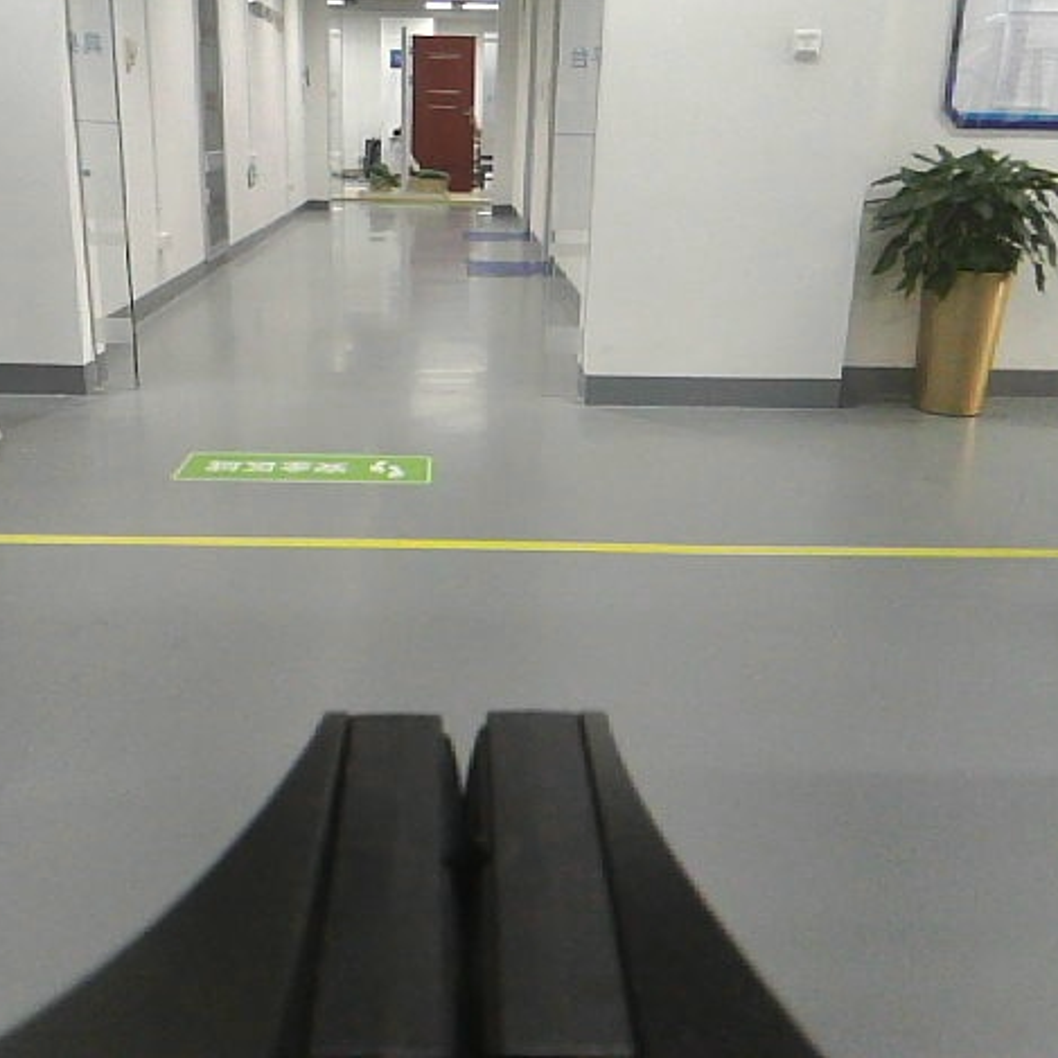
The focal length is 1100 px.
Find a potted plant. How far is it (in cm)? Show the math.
Pixel: (973, 213)
Edges: (916, 364), (990, 151)
Apparent span = √((990 − 916)² + (364 − 151)²) = 225 px
True span ≈ 74.7 cm
Depth = focal length × true span / apparent span = 1100 × 74.7 / 225 = 365.2 cm
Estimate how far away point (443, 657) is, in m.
2.084
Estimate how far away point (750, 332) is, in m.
3.846
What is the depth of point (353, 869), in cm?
9.4
